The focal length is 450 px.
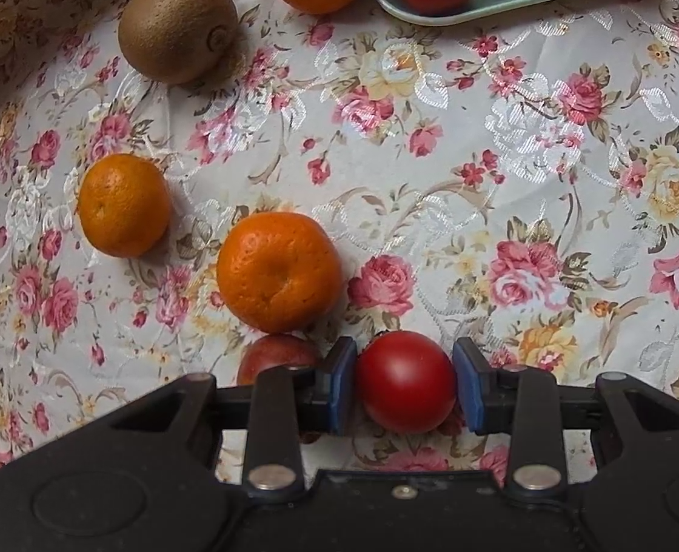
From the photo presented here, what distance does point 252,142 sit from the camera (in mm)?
184

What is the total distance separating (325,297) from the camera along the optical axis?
0.15m

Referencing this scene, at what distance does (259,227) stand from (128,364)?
0.10 meters

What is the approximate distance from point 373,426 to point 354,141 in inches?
4.40

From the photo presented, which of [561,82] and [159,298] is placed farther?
[159,298]

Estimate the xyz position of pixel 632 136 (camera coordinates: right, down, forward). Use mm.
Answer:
(119, -56, 151)

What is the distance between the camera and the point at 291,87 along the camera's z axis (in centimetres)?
18.3

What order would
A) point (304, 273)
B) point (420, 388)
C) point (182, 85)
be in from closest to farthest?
point (420, 388), point (304, 273), point (182, 85)

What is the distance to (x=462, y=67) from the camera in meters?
0.17

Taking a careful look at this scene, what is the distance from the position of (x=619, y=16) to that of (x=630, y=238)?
0.355ft

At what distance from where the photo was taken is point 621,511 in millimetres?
44

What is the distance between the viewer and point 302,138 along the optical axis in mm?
180

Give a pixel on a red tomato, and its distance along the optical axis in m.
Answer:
(405, 380), 0.122 m

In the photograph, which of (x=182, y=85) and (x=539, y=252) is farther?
(x=182, y=85)

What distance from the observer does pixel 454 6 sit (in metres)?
0.16

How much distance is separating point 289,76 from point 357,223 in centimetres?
7.4

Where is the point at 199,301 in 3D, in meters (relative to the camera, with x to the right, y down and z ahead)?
(-0.060, 0.011, 0.185)

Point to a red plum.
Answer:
(273, 355)

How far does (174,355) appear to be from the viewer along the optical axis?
0.18 metres
